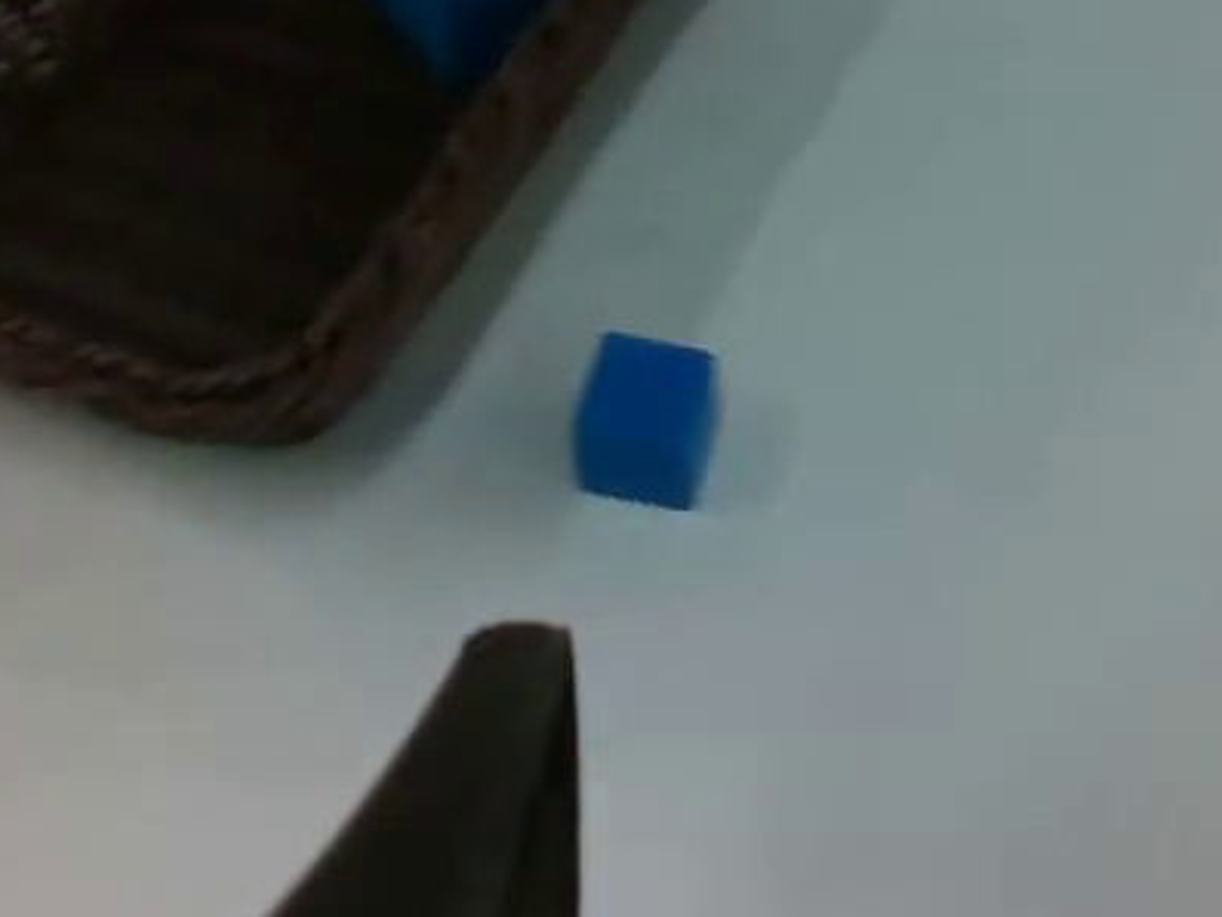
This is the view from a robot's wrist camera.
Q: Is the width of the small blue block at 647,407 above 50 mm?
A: no
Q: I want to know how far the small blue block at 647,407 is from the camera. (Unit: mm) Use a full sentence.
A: The small blue block at 647,407 is at a depth of 441 mm.
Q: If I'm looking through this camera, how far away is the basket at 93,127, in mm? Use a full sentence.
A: Measured from the camera, the basket at 93,127 is 536 mm away.
